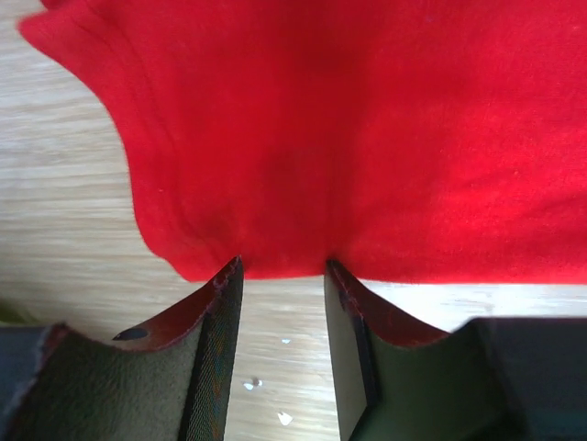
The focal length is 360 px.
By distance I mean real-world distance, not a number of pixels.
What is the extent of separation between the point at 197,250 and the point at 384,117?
0.326ft

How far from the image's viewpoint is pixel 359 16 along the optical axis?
0.309ft

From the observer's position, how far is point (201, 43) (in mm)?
109

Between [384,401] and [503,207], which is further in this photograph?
[503,207]

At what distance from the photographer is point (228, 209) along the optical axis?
0.480 ft

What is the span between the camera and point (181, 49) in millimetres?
111

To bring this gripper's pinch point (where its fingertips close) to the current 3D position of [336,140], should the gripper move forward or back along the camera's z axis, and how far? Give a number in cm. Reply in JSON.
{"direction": "back", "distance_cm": 2.9}

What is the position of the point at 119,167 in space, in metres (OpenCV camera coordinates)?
(-0.071, -0.022, 0.145)

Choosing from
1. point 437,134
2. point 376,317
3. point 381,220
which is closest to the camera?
point 376,317

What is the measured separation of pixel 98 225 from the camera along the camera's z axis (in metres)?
0.17

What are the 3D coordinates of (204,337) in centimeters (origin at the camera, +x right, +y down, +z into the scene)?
(-1.9, 2.5, 7.7)

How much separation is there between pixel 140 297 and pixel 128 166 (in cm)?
8.4

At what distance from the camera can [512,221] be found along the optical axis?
0.399 feet

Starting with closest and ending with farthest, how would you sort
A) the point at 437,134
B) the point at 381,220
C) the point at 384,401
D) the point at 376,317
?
the point at 384,401
the point at 376,317
the point at 437,134
the point at 381,220

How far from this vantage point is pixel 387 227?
13.3 centimetres

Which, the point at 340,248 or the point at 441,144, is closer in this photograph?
the point at 441,144

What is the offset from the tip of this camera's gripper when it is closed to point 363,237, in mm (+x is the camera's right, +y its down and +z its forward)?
(30, -12, -10)

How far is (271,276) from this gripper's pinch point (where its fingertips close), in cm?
1.6

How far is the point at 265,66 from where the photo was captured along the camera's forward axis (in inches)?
4.34

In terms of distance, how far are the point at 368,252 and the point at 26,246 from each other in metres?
0.18

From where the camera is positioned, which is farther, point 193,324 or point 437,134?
point 437,134

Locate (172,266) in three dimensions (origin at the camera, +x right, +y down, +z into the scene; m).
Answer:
(-0.059, 0.021, 0.173)

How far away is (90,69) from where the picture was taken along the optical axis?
12.3 centimetres

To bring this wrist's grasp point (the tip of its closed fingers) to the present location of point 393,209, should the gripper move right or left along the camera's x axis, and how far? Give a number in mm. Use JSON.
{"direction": "right", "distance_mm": 38}

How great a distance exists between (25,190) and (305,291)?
13.7cm

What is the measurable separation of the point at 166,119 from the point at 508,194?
0.12 meters
